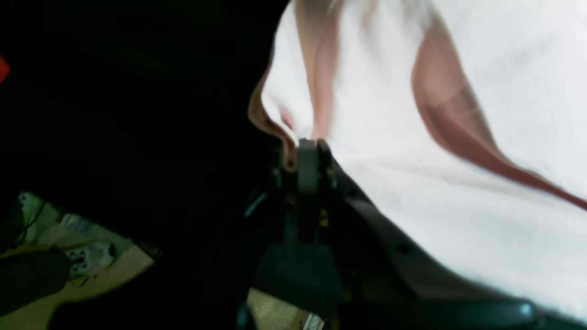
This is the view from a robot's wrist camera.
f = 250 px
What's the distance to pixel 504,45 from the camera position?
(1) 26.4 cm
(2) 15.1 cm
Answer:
2
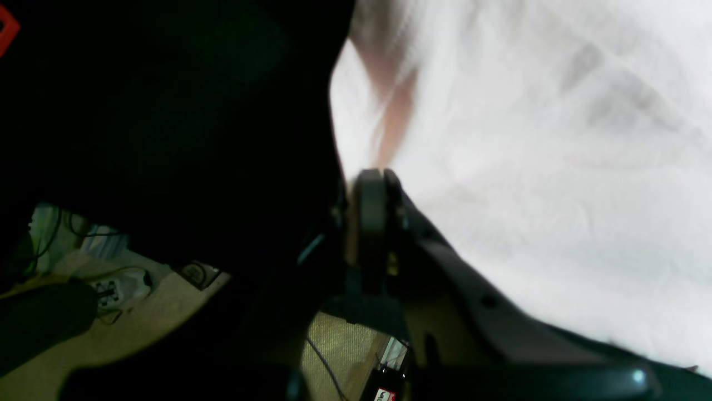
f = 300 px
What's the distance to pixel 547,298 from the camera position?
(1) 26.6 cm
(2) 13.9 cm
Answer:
2
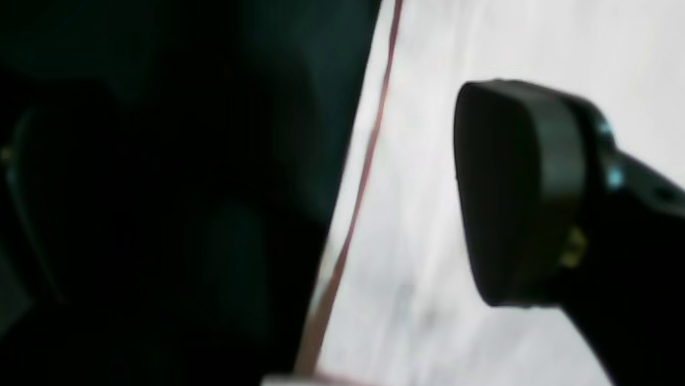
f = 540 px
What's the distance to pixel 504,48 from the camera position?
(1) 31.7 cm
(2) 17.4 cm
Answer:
2
